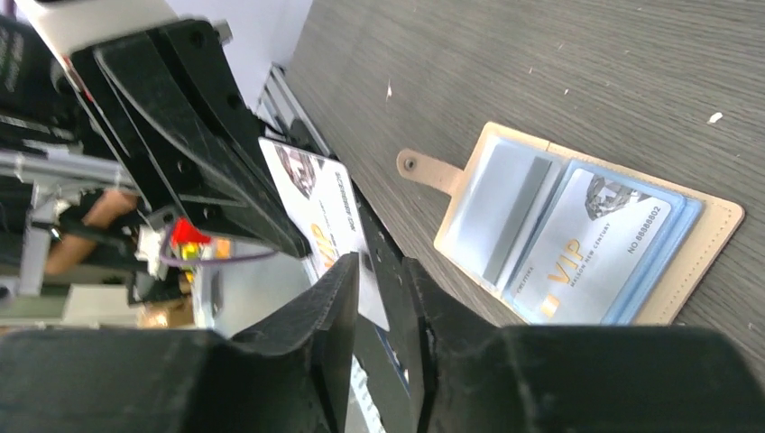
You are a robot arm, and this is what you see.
In this image, the pale credit card located at x=606, y=218 sits on the gripper's right.
The pale credit card located at x=606, y=218 is at a depth of 20.3 cm.
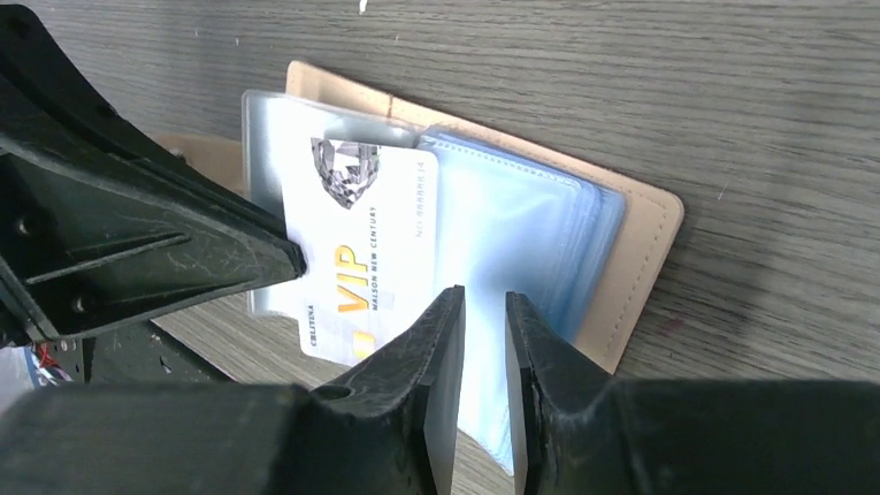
In this image, the white credit card sits on the gripper's left.
The white credit card is at a depth of 16.7 cm.
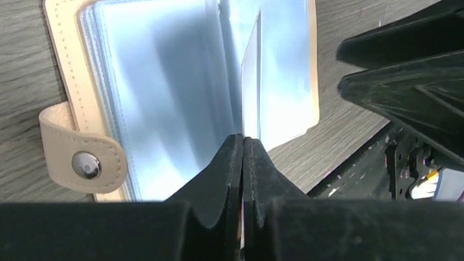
In this image, the card holder located at x=152, y=40 sits on the gripper's left.
The card holder located at x=152, y=40 is at a depth of 16.0 cm.
